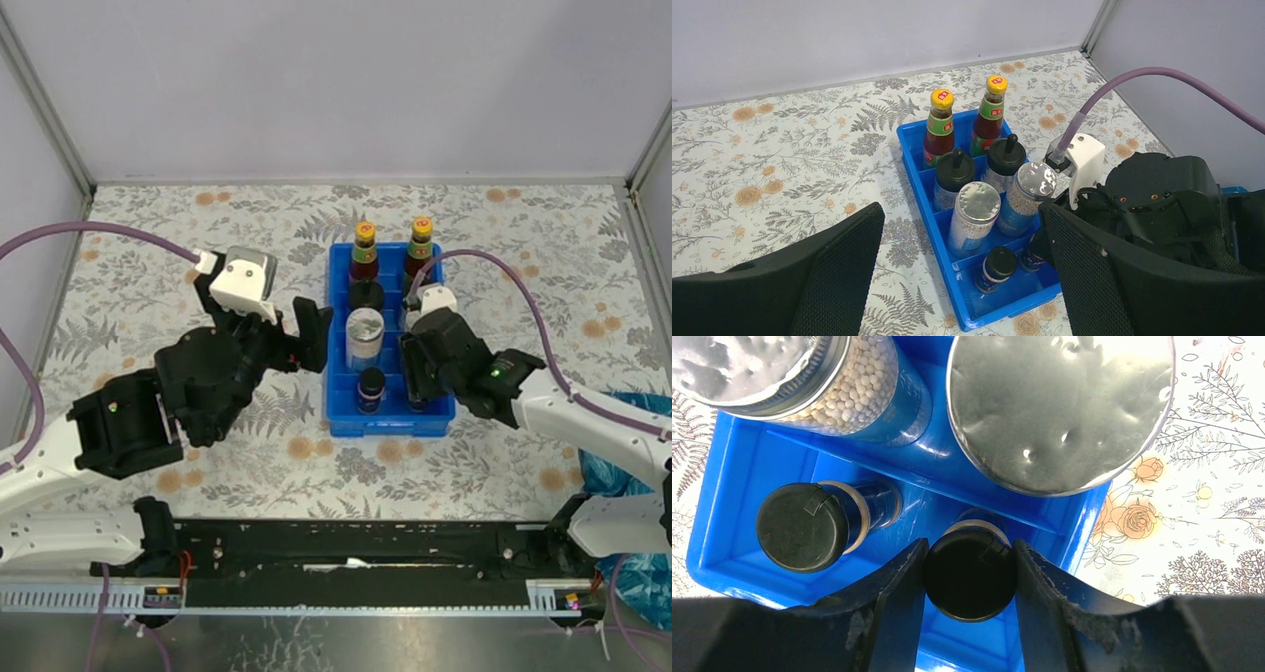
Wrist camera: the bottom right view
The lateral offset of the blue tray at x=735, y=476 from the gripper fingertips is 13 cm to the left.
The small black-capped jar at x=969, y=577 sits 3 cm from the gripper's fingertips.
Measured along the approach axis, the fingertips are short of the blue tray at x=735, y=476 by 4 cm.
